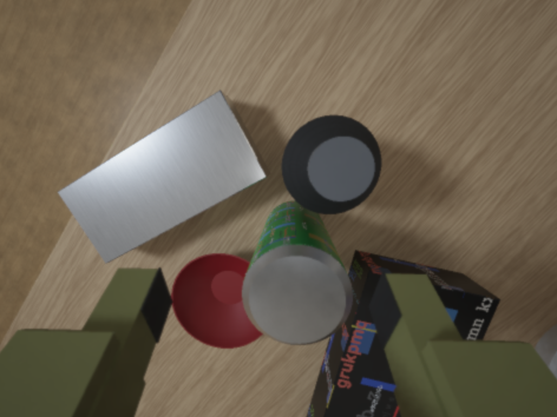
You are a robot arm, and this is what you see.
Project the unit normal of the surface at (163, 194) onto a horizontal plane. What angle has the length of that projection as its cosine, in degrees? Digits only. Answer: 90
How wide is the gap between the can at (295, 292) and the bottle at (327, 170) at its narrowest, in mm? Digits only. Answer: 7
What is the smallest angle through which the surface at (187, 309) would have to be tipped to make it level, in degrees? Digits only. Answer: 49
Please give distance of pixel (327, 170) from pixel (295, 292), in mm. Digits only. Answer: 59
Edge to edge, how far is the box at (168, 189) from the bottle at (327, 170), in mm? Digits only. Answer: 13
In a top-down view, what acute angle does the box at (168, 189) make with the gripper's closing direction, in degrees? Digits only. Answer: 29
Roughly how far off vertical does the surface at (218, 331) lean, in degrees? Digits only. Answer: 42
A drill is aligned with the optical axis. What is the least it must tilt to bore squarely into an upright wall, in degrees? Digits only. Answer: 79
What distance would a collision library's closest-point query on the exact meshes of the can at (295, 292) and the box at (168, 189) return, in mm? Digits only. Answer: 28
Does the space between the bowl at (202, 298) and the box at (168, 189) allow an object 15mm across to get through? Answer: yes
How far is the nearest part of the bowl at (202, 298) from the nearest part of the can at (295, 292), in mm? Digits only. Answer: 16
